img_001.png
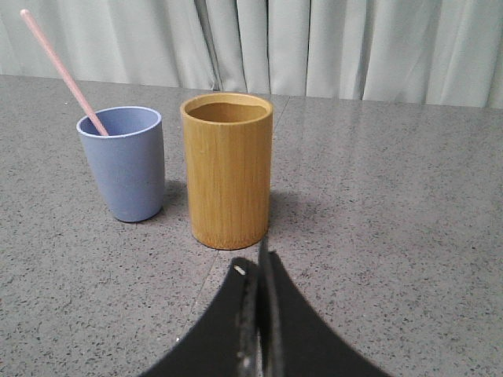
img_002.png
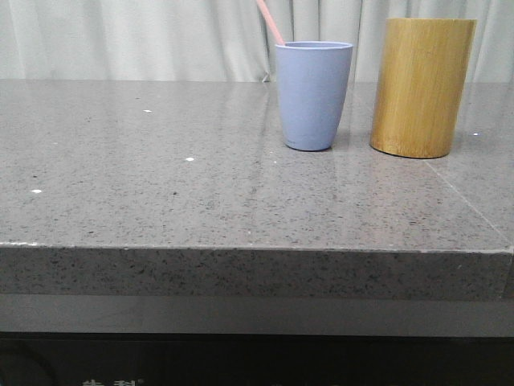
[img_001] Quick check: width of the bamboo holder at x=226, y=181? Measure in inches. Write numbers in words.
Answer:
Three inches
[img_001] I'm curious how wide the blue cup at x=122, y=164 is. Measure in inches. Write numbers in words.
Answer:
Three inches
